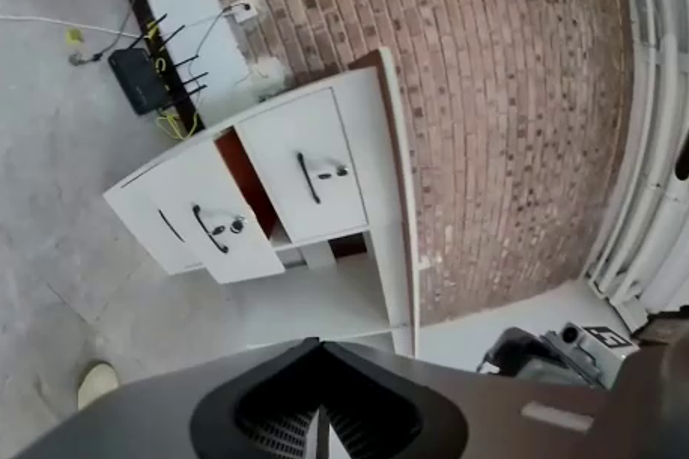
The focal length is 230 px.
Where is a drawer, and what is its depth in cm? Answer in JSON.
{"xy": [297, 145], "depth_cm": 40.6}
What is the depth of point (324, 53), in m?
0.753
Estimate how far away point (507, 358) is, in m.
0.129
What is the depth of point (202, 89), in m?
0.792
